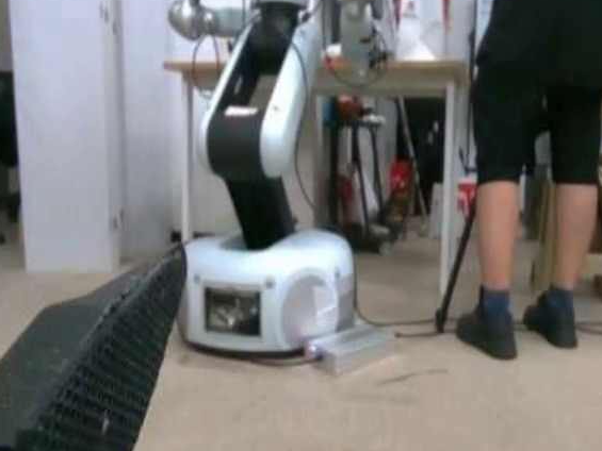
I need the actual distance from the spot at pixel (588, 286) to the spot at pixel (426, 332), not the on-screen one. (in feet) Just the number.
2.4

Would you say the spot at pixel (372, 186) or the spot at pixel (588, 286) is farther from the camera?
spot at pixel (372, 186)

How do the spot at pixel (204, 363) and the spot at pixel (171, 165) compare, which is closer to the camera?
spot at pixel (204, 363)

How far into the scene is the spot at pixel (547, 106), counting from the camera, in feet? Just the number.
4.3

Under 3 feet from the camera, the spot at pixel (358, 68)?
no

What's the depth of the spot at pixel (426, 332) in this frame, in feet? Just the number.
4.6

